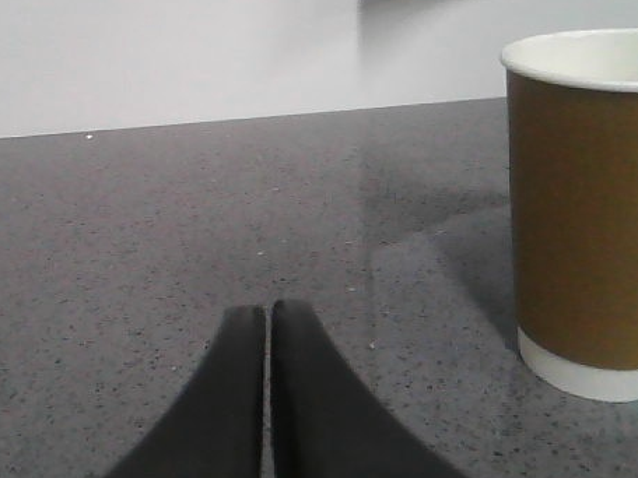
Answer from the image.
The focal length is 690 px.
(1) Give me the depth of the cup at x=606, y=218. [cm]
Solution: 25.4
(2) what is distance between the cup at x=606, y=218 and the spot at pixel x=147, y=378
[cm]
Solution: 18.5
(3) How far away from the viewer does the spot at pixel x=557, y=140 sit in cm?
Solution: 25.2
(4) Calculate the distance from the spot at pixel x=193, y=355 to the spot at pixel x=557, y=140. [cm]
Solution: 16.9
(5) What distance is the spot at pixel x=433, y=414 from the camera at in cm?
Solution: 27.1
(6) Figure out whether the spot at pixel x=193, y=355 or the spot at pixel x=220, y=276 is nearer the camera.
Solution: spot at pixel x=193, y=355
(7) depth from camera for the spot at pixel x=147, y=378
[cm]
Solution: 29.0
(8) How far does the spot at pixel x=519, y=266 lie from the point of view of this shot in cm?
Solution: 29.8
